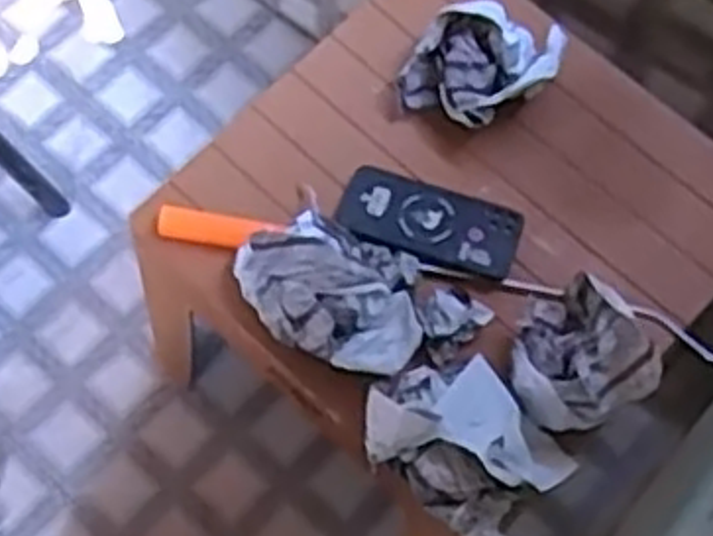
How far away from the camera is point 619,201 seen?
1.132 meters

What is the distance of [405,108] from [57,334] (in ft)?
2.150

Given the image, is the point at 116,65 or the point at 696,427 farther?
the point at 116,65

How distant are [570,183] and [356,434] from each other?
1.085ft

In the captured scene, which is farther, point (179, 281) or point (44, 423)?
point (44, 423)

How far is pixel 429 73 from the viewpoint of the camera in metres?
1.133

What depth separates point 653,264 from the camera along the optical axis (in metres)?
1.103

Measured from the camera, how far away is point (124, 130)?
1.678 metres

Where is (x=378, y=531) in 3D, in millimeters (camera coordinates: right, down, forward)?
(27, 334, 1446)

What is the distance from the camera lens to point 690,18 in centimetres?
116.6

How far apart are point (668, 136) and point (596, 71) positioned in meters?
0.097

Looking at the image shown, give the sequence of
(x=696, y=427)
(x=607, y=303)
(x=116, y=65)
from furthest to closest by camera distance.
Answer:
(x=116, y=65)
(x=696, y=427)
(x=607, y=303)

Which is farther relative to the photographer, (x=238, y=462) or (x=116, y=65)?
(x=116, y=65)

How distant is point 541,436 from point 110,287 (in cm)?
76.6

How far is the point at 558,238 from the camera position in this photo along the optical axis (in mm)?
1114

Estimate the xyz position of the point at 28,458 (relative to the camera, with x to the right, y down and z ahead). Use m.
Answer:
(-0.432, 0.251, 1.481)

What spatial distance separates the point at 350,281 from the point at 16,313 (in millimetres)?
758

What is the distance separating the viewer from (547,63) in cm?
110.4

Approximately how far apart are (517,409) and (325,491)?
0.568 metres

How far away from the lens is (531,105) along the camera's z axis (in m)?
1.151

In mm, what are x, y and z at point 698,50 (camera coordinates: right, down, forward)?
(348, -222, 1196)

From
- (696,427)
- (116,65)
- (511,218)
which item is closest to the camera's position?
(511,218)

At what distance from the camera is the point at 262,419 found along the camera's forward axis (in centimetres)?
152.1
